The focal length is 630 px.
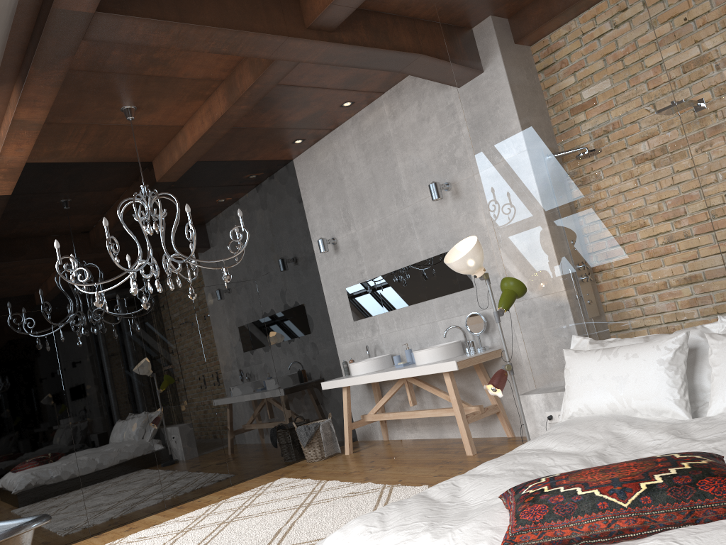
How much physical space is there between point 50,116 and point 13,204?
1112mm

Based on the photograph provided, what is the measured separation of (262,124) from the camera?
617 cm

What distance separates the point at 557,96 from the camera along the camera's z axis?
12.9 feet

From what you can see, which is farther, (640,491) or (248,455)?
(248,455)

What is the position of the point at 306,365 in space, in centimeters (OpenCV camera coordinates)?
(-63, 103, 698)

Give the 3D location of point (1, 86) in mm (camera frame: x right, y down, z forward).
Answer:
(-2302, -1179, 3999)

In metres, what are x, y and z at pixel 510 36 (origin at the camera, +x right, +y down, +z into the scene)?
(0.97, -1.56, 4.15)

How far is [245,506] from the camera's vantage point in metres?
5.10

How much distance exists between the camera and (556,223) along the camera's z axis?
4042mm

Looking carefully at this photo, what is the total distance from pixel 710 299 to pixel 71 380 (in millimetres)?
5005

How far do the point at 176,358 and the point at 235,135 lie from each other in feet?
7.48

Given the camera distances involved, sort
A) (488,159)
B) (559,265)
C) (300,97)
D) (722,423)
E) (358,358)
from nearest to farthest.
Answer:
(722,423) < (559,265) < (488,159) < (300,97) < (358,358)

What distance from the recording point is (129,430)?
18.8 feet

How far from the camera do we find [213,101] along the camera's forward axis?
5233 millimetres

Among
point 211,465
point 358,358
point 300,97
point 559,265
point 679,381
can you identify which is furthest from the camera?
point 358,358

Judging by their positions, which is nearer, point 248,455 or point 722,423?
point 722,423

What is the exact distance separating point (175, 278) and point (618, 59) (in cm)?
450

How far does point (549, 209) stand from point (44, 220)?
14.5ft

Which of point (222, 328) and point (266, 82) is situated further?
point (222, 328)

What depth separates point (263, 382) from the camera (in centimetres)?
662

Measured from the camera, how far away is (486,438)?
5.54 metres

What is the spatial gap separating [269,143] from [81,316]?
2.58 metres

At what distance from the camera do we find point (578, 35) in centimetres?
377
